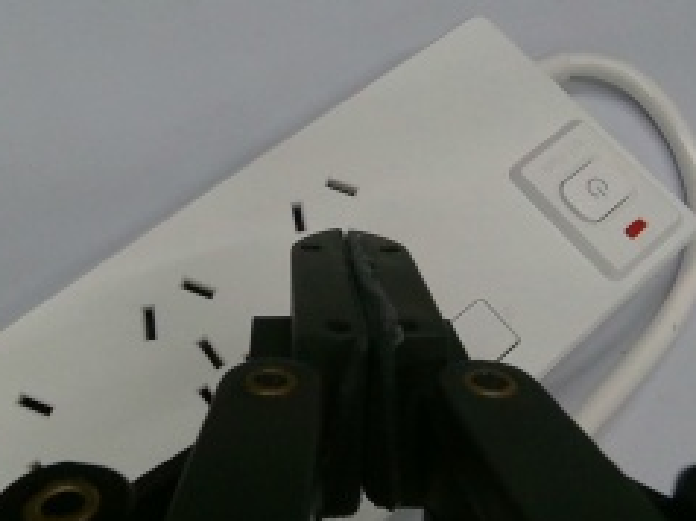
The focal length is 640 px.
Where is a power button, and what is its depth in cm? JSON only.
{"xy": [595, 188], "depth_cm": 16.0}
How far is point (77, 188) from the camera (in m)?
0.183
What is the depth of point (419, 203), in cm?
15.9
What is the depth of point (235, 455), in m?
0.063
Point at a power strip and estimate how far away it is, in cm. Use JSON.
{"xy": [457, 162], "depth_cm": 16.4}
